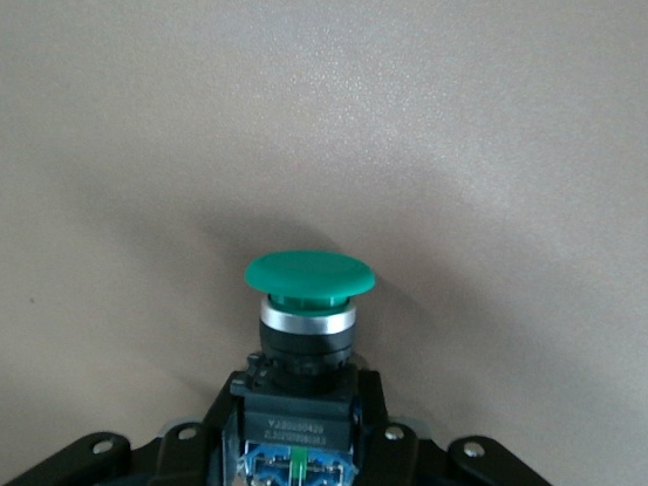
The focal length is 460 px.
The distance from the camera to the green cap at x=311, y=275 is 131mm.
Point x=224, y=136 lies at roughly 156mm from the camera.
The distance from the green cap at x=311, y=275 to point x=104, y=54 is 108mm.
